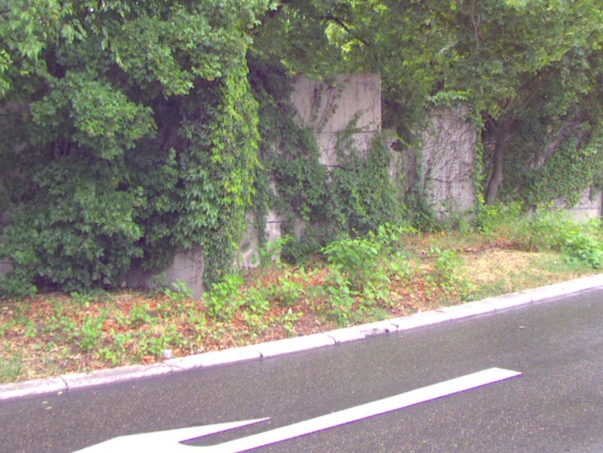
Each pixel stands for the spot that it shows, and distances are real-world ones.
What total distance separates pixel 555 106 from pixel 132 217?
11.9 meters

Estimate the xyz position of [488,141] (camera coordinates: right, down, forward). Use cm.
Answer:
(507, -230, 2028)

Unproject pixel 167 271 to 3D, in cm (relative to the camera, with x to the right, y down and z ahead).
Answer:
(-164, 54, 825)

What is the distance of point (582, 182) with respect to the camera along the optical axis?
2090 centimetres

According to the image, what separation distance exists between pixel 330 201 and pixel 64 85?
592 cm

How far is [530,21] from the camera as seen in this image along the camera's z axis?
1195 centimetres

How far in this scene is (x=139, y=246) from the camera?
26.7ft

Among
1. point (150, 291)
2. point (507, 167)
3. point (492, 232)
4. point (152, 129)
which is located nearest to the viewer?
point (152, 129)

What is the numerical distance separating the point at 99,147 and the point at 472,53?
6.17 m

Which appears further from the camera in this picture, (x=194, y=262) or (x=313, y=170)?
(x=313, y=170)

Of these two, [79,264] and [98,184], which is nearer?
[98,184]

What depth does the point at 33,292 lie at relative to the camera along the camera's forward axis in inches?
293

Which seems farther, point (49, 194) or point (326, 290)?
point (326, 290)

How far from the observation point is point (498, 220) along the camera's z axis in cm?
1677

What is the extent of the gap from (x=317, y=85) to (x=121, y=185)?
460 centimetres

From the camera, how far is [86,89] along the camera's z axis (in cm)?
647

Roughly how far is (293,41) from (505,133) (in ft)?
31.9

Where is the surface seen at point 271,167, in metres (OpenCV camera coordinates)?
(-0.53, -0.96, 11.76)

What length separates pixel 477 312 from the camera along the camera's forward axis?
925 cm

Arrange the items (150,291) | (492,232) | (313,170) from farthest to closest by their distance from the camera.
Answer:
(492,232) → (313,170) → (150,291)

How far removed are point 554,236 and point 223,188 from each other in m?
8.30

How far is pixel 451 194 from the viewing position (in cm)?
1651

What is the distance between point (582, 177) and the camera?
820 inches
